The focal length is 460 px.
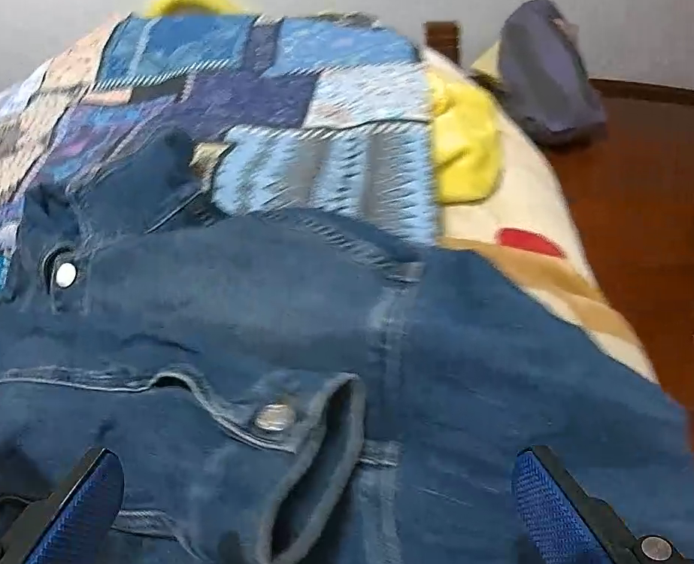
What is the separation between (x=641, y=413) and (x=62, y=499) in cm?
27.4

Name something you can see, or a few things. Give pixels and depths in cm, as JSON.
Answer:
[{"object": "blue denim jacket", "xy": [462, 379], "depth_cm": 21.2}, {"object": "blue patchwork quilt", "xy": [252, 101], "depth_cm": 49.4}, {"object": "yellow blanket", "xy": [462, 146], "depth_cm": 41.1}, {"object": "grey bag", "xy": [545, 71], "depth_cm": 123.1}]

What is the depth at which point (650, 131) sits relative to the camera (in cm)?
136.3

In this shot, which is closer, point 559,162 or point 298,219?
point 298,219

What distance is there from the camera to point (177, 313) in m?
0.281

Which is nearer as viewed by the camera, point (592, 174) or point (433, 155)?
point (433, 155)

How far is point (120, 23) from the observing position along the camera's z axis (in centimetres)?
66.9

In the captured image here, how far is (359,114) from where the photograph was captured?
444mm

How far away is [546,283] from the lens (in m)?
0.310

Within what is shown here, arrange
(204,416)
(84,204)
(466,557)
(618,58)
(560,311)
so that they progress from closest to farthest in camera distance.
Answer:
1. (466,557)
2. (204,416)
3. (560,311)
4. (84,204)
5. (618,58)

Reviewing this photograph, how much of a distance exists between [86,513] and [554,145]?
4.891 ft

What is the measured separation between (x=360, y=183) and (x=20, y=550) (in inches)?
13.61

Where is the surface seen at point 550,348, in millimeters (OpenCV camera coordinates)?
(105, 33, 220)

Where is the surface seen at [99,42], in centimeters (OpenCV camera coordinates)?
(-42.3, -43.2, 65.0)

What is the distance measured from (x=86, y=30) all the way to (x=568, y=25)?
1.632 m

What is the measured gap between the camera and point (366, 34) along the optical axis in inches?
24.04

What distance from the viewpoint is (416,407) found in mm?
213

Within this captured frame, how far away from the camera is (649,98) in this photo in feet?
4.994
